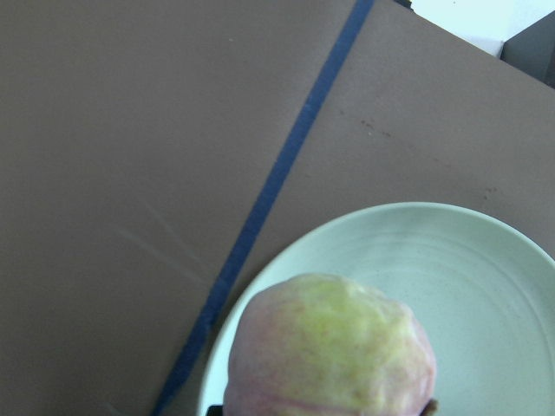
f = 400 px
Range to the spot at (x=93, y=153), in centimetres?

The camera is 22.2 cm from the spot at (x=93, y=153).

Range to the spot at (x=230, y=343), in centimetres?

The camera is 19.9 cm from the spot at (x=230, y=343).

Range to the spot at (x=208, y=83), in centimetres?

The camera is 23.3 cm from the spot at (x=208, y=83).

